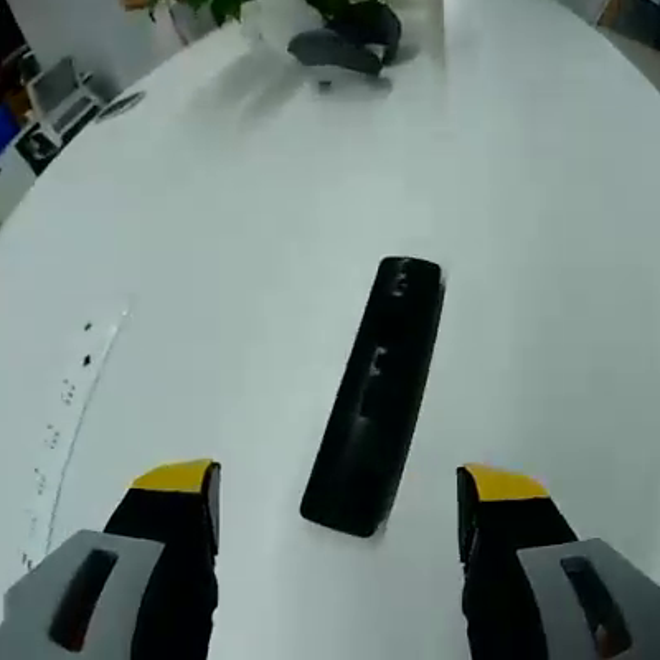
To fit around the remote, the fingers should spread 0.043 metres.
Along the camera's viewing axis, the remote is 0.170 metres out.
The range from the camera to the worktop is 0.182 metres.
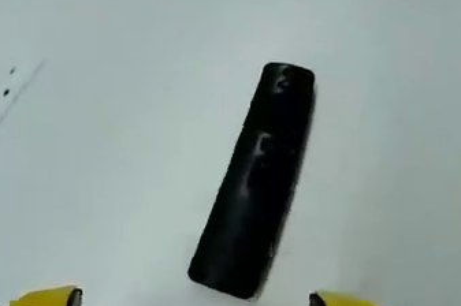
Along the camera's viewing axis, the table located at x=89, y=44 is 0.267 metres out.
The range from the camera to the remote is 0.160 metres.
